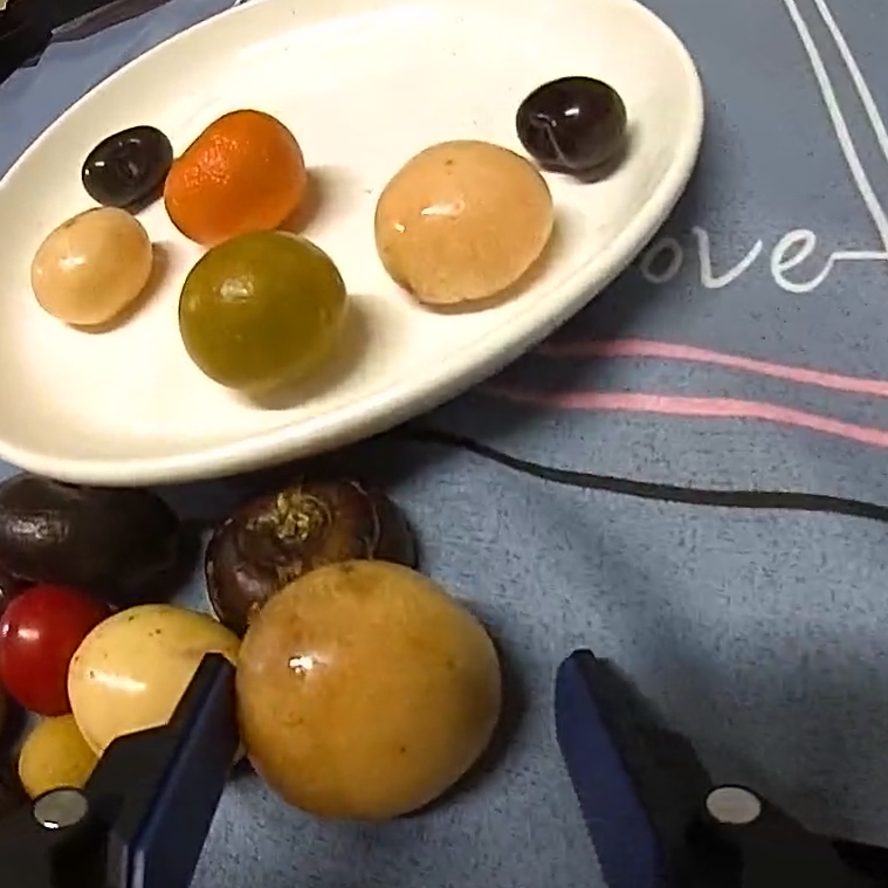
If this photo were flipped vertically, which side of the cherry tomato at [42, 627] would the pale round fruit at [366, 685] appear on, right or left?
right

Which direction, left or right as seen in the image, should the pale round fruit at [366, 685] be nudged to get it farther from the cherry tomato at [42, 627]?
right

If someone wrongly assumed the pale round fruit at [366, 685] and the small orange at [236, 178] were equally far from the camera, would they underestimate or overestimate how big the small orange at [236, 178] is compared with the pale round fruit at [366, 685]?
underestimate

